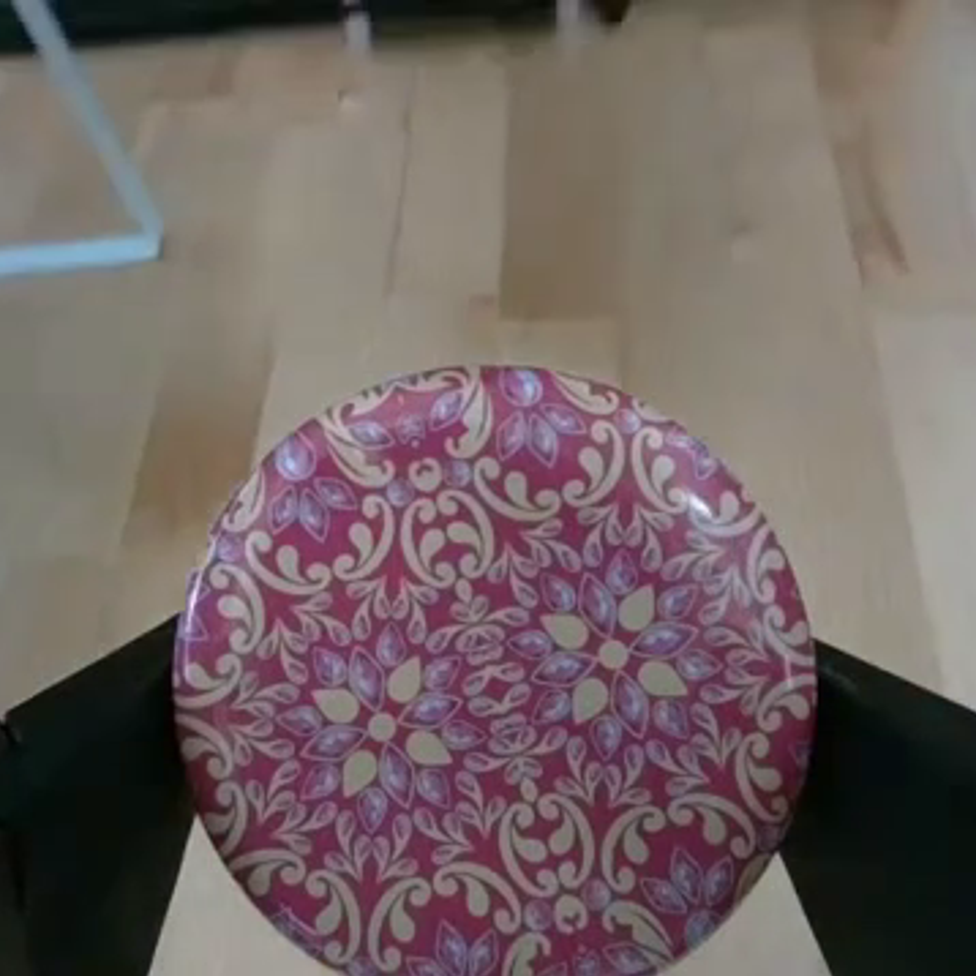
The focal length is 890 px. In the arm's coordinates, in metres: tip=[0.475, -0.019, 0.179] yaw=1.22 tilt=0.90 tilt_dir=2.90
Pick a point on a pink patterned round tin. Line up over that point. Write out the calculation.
Pink patterned round tin: at (497, 669)
Where the gripper would land: (471, 654)
Gap right in the picture ~ 0.003 m
Gap up in the picture ~ -0.011 m
Picture right, in the arm's axes = (cos(yaw), sin(yaw)) = (cos(1.22), sin(1.22)) = (0.344, 0.939)
Picture up, in the arm's axes = (-sin(yaw), cos(yaw)) = (-0.939, 0.344)
Move = gap right * picture right + gap up * picture up = 0.003 * (0.344, 0.939) + (-0.011) * (-0.939, 0.344) = (0.011, -0.001) m
Target = tip + move = (0.475, -0.019) + (0.011, -0.001) = (0.486, -0.020) m
Length of the move = sqrt(0.011**2 + (-0.001)**2) = 0.011 m
Already lined up (within 0.02 m)? 0.011 < 0.02, so yes
